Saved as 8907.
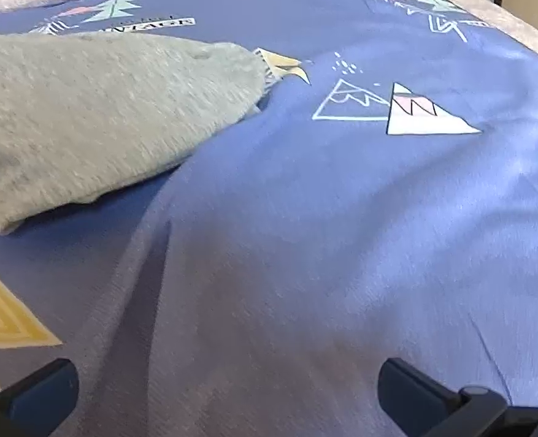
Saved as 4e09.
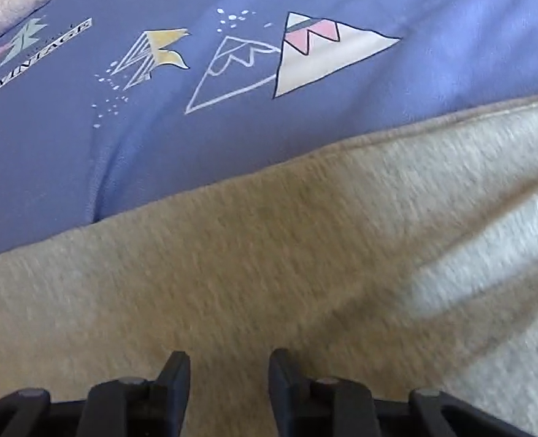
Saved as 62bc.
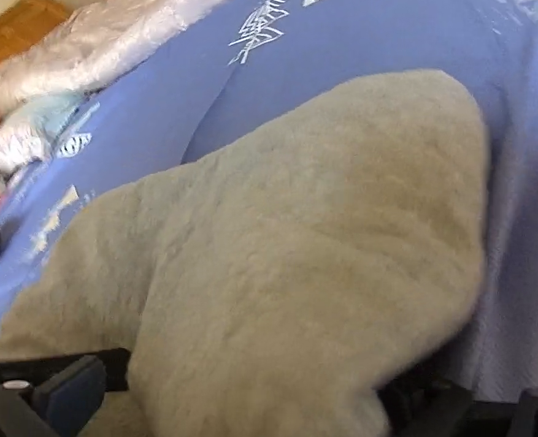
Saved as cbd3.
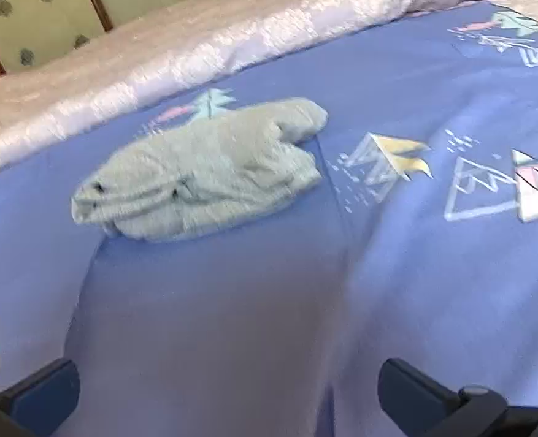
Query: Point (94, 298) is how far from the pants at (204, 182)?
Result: about 147 mm
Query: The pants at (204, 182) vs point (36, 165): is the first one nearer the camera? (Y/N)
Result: Y
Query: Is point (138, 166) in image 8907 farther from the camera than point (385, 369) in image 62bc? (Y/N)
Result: Y
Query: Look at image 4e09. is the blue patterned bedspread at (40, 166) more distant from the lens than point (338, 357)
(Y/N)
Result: Y
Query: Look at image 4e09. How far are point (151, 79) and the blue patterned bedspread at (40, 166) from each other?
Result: about 119 mm
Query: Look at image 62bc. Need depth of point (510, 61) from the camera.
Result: about 229 mm
